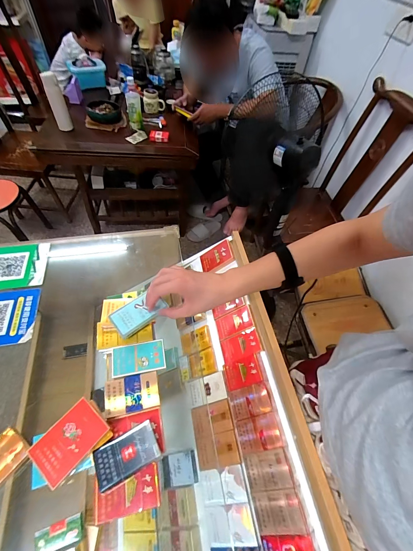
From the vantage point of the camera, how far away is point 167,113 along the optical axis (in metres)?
1.40

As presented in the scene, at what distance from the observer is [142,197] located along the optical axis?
1566 mm

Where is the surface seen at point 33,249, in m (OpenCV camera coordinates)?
(-0.405, -0.060, 0.590)

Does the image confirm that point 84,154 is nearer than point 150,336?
No

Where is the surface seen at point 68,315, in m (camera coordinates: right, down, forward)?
(-0.490, 0.140, 0.893)

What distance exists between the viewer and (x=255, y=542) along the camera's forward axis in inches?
16.68

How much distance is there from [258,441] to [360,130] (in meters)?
1.41

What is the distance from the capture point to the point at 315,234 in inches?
16.29

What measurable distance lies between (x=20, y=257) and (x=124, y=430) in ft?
1.47

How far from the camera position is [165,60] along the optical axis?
158.7cm

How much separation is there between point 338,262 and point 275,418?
314mm

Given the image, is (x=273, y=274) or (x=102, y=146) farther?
(x=102, y=146)

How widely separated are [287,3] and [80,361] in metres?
2.02

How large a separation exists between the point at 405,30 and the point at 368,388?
4.385 ft

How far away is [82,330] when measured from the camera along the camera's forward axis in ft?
2.86

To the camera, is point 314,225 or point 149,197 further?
point 149,197

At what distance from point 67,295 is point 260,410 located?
75.9 cm

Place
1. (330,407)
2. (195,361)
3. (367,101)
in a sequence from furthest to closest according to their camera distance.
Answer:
(367,101) > (195,361) > (330,407)

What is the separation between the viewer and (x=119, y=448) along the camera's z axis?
1.198 feet

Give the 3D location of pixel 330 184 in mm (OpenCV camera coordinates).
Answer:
(716, -522, 1452)

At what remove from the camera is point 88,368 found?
0.81 metres

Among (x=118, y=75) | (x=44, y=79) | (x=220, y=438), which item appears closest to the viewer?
(x=220, y=438)

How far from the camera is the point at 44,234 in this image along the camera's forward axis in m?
1.73
